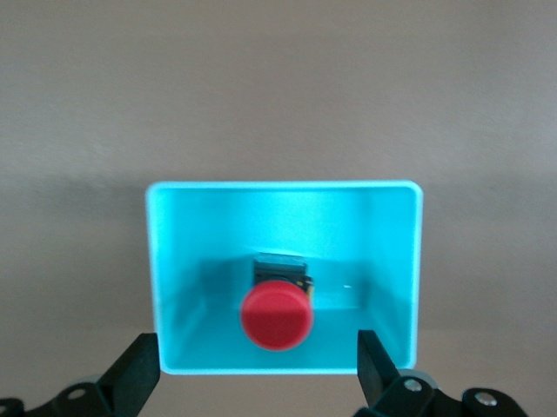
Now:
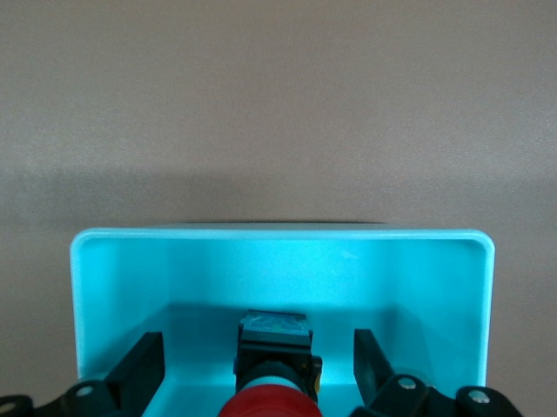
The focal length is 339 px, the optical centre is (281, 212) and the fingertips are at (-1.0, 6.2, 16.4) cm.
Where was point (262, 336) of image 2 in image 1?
[269, 265]
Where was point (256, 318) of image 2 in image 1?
[266, 256]
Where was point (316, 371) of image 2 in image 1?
[307, 285]
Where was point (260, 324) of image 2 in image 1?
[268, 259]
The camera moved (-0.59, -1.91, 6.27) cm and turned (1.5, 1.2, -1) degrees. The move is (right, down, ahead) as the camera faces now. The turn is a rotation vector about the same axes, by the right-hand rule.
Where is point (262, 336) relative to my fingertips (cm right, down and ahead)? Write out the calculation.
In image 1: (269, 265)
Lens distortion: small
With the camera's turn undone = (269, 265) rotated by (-1.5, -1.2, 1) degrees = (261, 274)
Disparity in y = 274 - 336 = -62 px
Pixels from centre = 274 - 212 = 62 px
Depth = (focal length × move down - pixels from centre × move ahead) / disparity = (339 × (-1.91) - 62 × 6.27) / (-62) = (-647.49 - 388.74) / (-62) = -1036.23 / (-62) = 16.7 cm
Right of the camera = (x - centre x) × depth / focal length = (262 - 281) × 16.7 / 339 = -0.9 cm
Down from the camera = (y - centre y) × depth / focal length = (336 - 212) × 16.7 / 339 = 6.1 cm
Offset = (right, down, depth) - fingertips = (-0.9, 6.1, 16.7) - (-1.0, 6.2, 16.4) = (0.1, -0.1, 0.3) cm
Is that point where the fingertips would close? yes
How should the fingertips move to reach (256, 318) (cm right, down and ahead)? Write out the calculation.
In image 1: (266, 256)
Lens distortion: small
With the camera's turn undone = (266, 256) rotated by (-1.5, -1.2, 1) degrees = (258, 265)
Disparity in y = 265 - 318 = -53 px
Pixels from centre = 265 - 212 = 53 px
Depth = (focal length × move down - pixels from centre × move ahead) / disparity = (339 × (-1.91) - 53 × 6.27) / (-53) = (-647.49 - 332.31) / (-53) = -979.8 / (-53) = 18.5 cm
Right of the camera = (x - centre x) × depth / focal length = (256 - 281) × 18.5 / 339 = -1.4 cm
Down from the camera = (y - centre y) × depth / focal length = (318 - 212) × 18.5 / 339 = 5.8 cm
Offset = (right, down, depth) - fingertips = (-1.4, 5.8, 18.5) - (-1.0, 6.2, 16.4) = (-0.4, -0.4, 2.1) cm
Is that point where the fingertips would close? no
